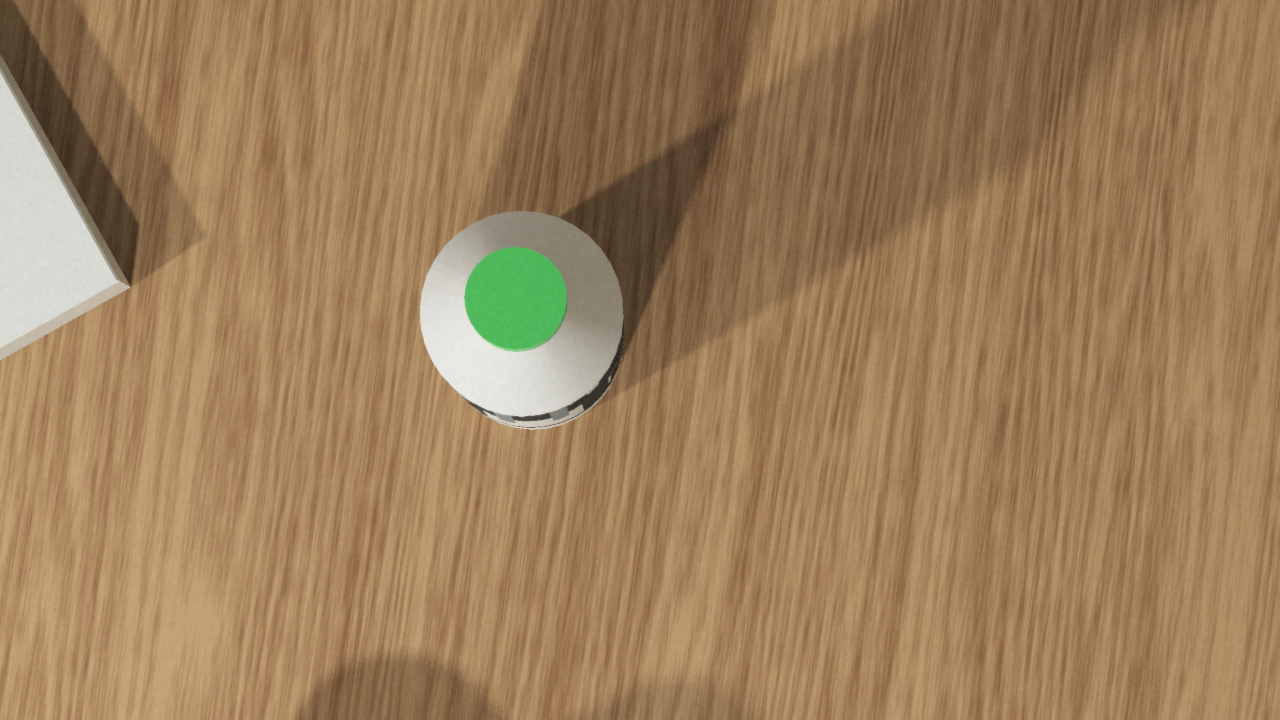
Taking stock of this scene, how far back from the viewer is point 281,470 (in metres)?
1.162

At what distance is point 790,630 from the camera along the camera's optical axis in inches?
45.66

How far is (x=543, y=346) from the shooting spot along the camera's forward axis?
1005 mm

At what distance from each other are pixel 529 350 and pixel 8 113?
0.794 ft

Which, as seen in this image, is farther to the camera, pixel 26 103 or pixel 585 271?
pixel 26 103

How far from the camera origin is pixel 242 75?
1.170 m

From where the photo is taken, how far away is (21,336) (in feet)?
3.737

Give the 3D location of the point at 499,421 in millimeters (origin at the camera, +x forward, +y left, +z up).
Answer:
(1141, 48, -21)

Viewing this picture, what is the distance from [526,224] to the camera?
1.030 m

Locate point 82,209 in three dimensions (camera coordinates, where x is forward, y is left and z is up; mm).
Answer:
(1151, 191, 52)

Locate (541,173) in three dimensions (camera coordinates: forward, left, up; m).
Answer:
(1.169, 0.034, 0.065)

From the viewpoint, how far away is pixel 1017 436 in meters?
1.164

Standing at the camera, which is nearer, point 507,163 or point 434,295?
point 434,295

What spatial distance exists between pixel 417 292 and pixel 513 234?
0.493 ft

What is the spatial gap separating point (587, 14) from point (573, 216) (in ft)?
0.233

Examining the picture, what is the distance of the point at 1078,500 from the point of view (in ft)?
3.814

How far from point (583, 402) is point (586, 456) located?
0.075 m

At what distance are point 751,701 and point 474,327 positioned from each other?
0.234 m

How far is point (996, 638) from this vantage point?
1160 millimetres

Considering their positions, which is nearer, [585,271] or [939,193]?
[585,271]

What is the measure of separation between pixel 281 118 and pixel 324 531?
144 mm
